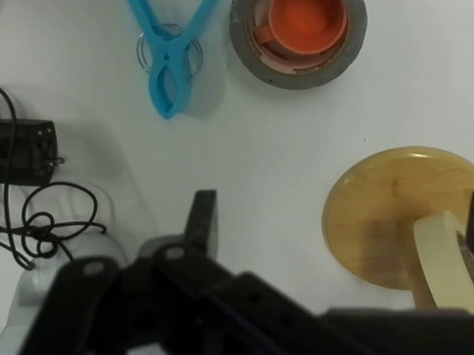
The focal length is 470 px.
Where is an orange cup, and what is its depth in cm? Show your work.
Position in the image: (306, 26)
Edges: (271, 0), (340, 38)
Apparent size = sqrt((340 - 271)**2 + (38 - 0)**2) = 79 px
Real size ~ 6.0 cm
Distance from the camera = focal length * real size / apparent size = 470 * 6.0 / 79 = 35.7 cm
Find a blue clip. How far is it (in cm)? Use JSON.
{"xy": [168, 45], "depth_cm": 39.3}
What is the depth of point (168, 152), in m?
0.467
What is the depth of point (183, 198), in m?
0.490
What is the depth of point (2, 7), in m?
0.424
